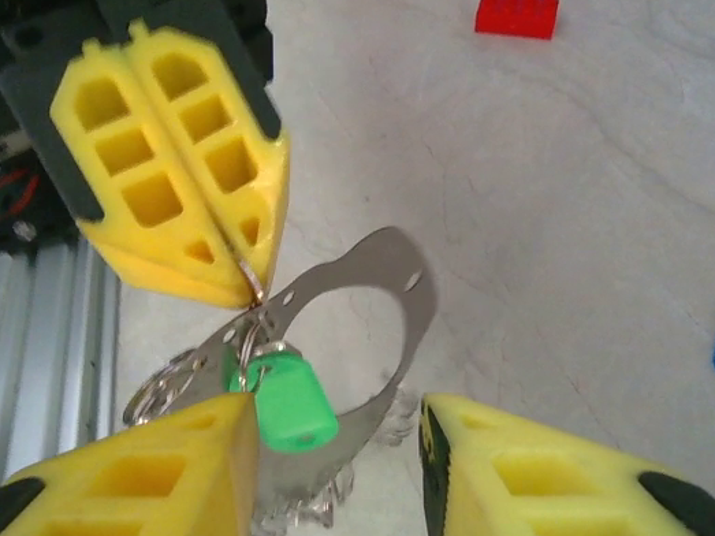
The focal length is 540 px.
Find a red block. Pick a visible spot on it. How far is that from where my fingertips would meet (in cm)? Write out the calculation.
Where the fingertips would meet: pixel (338, 421), depth ~ 9.3 cm
Red block: pixel (529, 15), depth ~ 43.9 cm
Forward = object depth - fingertip depth = 43.9 - 9.3 = 34.6 cm
Right of the fingertips ~ 16.2 cm
Down from the fingertips ~ -20.2 cm
Distance = sqrt(forward**2 + right**2 + down**2) = sqrt(34.6**2 + 16.2**2 + (-20.2)**2) = 43.2 cm
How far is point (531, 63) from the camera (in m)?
0.431
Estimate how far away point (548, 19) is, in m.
0.434
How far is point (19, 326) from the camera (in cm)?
35.2
